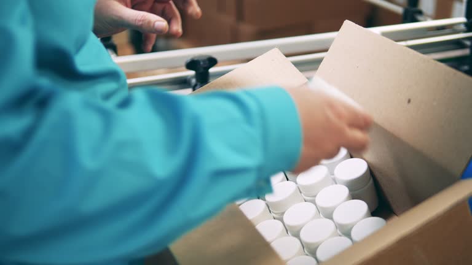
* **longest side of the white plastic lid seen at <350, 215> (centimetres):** 4
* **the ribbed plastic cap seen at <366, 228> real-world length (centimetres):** 4
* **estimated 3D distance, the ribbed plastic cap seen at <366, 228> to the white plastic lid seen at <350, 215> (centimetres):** 3
